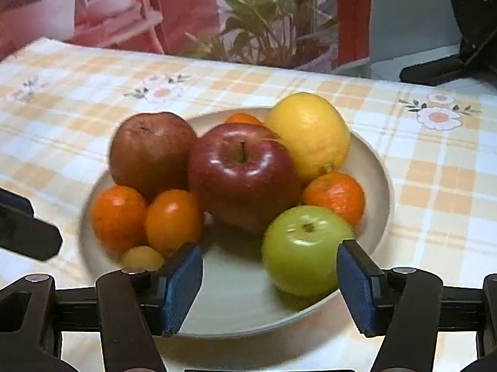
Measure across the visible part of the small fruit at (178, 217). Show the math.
True size ≈ 3.5 cm
Opposite edges: (146, 234), (199, 207)
Size in the image = √((199 - 146)² + (234 - 207)²) = 59 px
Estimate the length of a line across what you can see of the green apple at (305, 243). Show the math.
True size ≈ 4.6 cm
Opposite edges: (288, 293), (319, 207)
Size in the image = √((319 - 288)² + (293 - 207)²) = 91 px
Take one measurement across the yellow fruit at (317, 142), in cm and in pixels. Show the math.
True size ≈ 5.8 cm
Opposite edges: (288, 96), (335, 170)
Size in the image = √((335 - 288)² + (170 - 96)²) = 88 px
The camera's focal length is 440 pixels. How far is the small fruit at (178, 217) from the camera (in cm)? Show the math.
Distance = focal length × true size / size in the image = 440 × 3.5 / 59 = 26.1 cm
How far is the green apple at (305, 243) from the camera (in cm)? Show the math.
Distance = focal length × true size / size in the image = 440 × 4.6 / 91 = 22.2 cm
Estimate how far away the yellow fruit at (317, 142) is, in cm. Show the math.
Distance = focal length × true size / size in the image = 440 × 5.8 / 88 = 29.0 cm
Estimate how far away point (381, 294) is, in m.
0.10
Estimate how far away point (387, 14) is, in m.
1.37
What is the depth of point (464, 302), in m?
0.09
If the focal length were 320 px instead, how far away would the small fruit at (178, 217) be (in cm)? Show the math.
Distance = focal length × true size / size in the image = 320 × 3.5 / 59 = 19.0 cm
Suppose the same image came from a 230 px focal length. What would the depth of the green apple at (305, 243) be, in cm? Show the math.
Distance = focal length × true size / size in the image = 230 × 4.6 / 91 = 11.6 cm
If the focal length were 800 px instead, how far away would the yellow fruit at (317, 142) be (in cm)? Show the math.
Distance = focal length × true size / size in the image = 800 × 5.8 / 88 = 52.7 cm
